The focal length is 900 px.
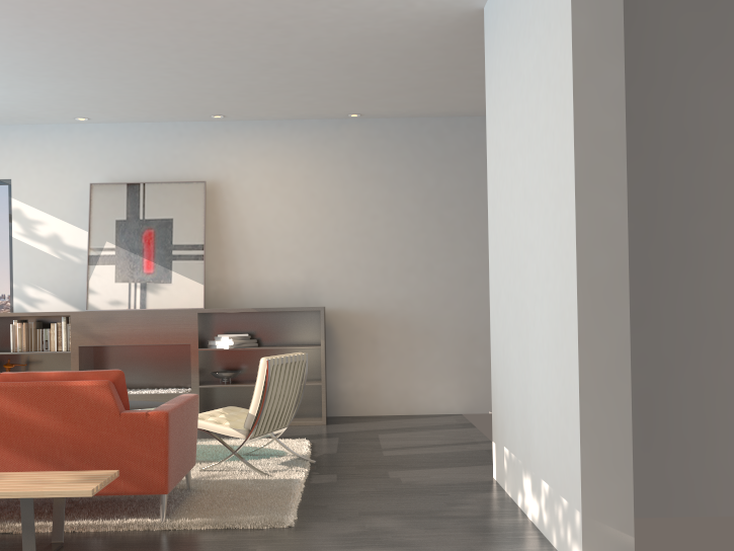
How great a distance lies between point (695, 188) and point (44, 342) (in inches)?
255

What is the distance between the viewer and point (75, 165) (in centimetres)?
947

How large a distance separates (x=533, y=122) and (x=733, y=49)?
1.24 m

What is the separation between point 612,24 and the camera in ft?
12.6

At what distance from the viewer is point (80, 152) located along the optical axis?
31.1 ft

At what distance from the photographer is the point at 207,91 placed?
8220 millimetres

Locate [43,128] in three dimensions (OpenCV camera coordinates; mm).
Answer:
(-3428, -1557, 9467)

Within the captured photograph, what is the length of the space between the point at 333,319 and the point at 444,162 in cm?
204

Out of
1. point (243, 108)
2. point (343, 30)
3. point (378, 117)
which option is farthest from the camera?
point (378, 117)

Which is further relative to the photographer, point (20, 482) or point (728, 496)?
point (728, 496)

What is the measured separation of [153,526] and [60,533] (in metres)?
0.49

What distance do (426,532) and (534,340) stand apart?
3.70 feet

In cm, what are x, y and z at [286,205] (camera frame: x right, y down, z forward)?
(-86, -74, 951)

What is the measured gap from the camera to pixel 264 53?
23.1ft

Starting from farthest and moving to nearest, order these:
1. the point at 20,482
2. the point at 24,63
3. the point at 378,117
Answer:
the point at 378,117
the point at 24,63
the point at 20,482

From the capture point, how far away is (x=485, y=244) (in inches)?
376

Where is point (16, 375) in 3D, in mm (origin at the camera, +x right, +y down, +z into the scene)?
(-1842, 524, 4665)

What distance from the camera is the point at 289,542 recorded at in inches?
173

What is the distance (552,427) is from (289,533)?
4.76ft

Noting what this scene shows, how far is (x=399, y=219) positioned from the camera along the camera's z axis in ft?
31.3

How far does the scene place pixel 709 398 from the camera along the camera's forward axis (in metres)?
4.84

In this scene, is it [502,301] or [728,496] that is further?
[502,301]

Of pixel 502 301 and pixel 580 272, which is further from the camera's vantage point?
pixel 502 301
